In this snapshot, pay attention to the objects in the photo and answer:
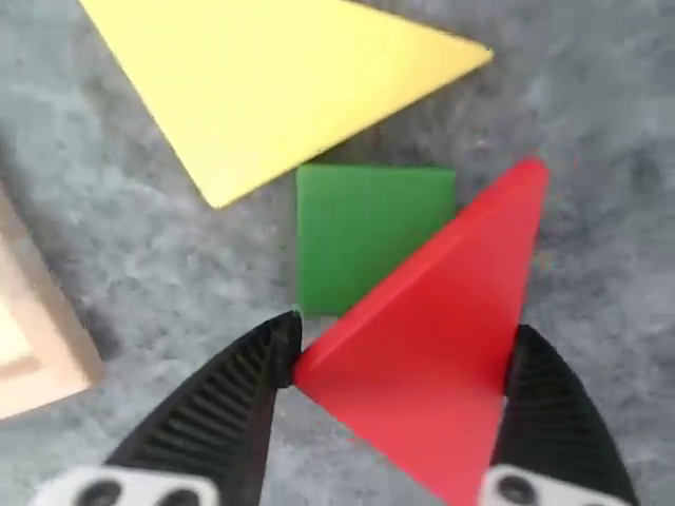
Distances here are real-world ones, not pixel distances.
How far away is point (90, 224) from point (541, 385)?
0.112 meters

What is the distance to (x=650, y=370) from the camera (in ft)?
0.405

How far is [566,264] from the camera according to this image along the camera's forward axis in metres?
0.117

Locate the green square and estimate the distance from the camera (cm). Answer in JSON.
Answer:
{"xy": [365, 236], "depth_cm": 11.0}

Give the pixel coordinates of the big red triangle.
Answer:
(434, 358)

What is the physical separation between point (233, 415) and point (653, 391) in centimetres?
10.8

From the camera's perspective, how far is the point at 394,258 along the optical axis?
11.1cm

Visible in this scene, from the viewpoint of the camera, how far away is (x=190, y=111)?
0.104 meters

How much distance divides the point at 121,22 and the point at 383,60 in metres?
0.055

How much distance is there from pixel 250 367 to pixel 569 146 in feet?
0.282

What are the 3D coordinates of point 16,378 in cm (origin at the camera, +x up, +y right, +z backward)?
(-3.4, -8.2, -12.5)

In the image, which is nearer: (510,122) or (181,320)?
(510,122)

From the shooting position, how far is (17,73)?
113mm

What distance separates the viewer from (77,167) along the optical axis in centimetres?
11.8

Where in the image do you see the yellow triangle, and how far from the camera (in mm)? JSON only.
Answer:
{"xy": [275, 84], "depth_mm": 101}

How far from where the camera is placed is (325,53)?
9.9 centimetres

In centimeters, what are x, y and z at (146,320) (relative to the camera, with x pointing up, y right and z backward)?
(-2.0, -5.0, -12.9)

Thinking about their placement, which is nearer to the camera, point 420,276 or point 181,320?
point 420,276

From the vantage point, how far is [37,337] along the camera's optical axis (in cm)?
12.1
